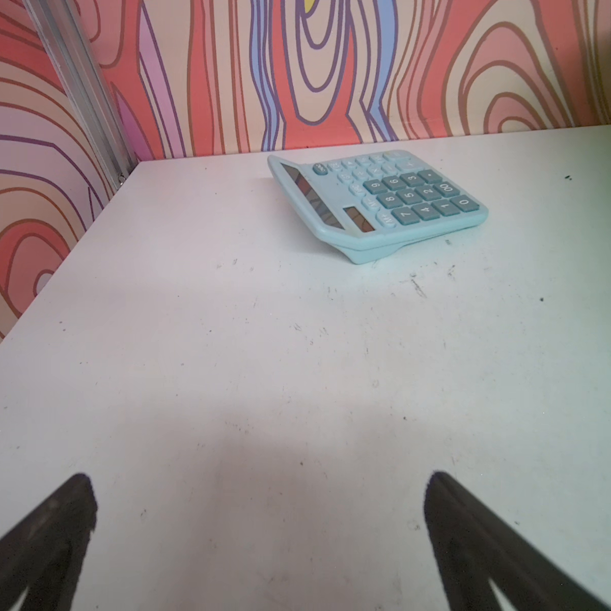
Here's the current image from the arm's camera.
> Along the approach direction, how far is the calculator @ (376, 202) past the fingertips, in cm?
20.5
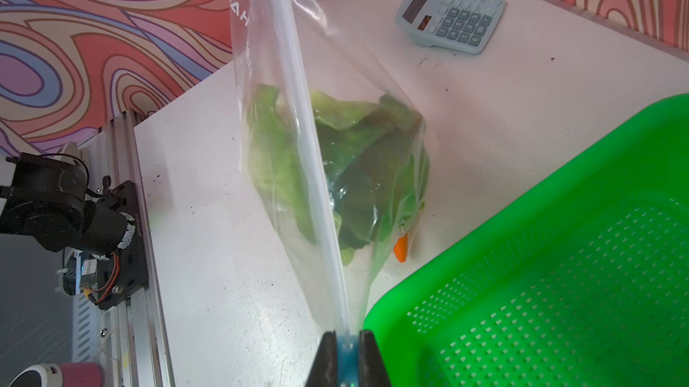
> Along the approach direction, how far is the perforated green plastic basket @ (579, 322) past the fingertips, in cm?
10.5
